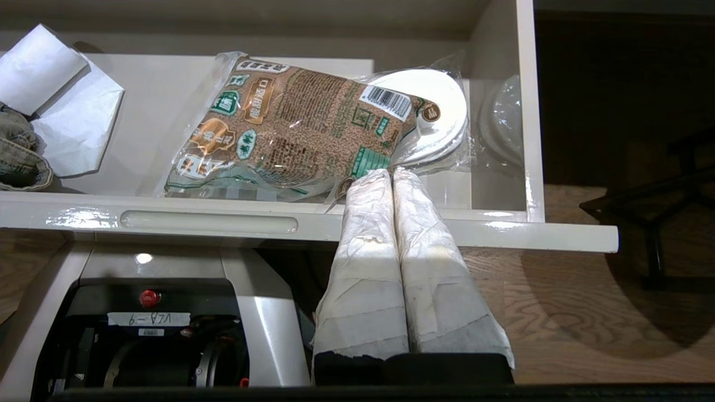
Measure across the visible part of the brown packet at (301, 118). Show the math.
Real span ~ 12.8 cm
Opposite edges: (286, 187), (313, 71)
Span in the image = sqrt((313 - 286)**2 + (187 - 71)**2) = 119 px
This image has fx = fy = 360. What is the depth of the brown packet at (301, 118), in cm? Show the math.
Distance from the camera = focal length * real span / span in the image = 360 * 12.8 / 119 = 38.7 cm
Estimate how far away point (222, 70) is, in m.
0.472
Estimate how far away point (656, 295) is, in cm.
79.9
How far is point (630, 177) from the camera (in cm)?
83.1
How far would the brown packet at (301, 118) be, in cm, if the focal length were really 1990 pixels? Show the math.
Distance from the camera = focal length * real span / span in the image = 1990 * 12.8 / 119 = 214.1 cm
